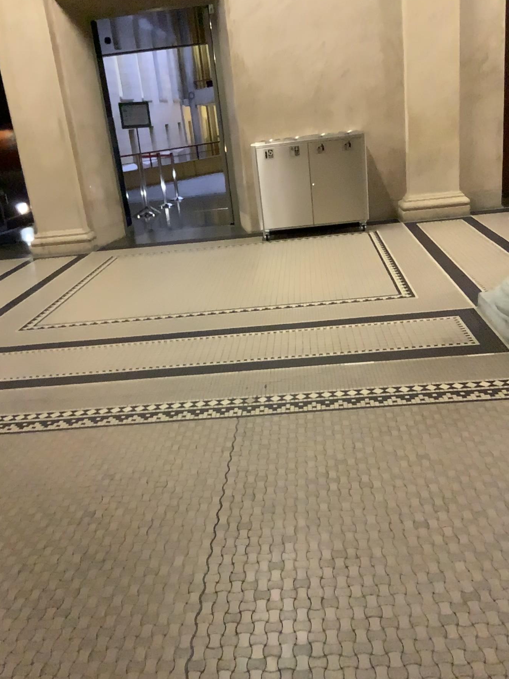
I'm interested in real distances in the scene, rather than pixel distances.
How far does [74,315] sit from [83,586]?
2.98 metres

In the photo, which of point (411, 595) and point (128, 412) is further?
point (128, 412)

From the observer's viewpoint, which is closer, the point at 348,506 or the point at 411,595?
the point at 411,595

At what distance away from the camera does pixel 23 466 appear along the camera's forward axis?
2661 mm

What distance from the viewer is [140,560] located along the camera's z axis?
2.00 m

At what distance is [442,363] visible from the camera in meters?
3.17

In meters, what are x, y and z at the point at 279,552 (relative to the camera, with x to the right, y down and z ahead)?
(0.08, 0.68, 1.97)

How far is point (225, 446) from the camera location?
2645 millimetres

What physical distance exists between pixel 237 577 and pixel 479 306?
2524 mm

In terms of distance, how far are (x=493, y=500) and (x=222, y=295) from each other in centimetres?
302

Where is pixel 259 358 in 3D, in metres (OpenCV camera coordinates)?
(0.03, 0.11, 3.52)

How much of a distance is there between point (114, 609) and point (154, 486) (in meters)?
0.62

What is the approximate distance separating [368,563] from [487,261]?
135 inches

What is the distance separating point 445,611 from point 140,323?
9.99 feet

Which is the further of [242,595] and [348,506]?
[348,506]

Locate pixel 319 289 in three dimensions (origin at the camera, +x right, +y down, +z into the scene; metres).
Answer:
(0.50, -0.38, 4.67)

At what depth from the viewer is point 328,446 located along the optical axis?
2.54 m

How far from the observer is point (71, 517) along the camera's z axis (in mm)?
2259

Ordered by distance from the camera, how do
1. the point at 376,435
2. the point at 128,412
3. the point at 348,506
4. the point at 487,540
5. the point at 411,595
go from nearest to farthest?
the point at 411,595 < the point at 487,540 < the point at 348,506 < the point at 376,435 < the point at 128,412

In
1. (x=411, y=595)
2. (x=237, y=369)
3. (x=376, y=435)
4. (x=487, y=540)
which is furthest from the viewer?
(x=237, y=369)

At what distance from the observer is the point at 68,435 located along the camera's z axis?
2895 millimetres

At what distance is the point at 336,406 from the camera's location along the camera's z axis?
113 inches

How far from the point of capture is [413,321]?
12.4 feet
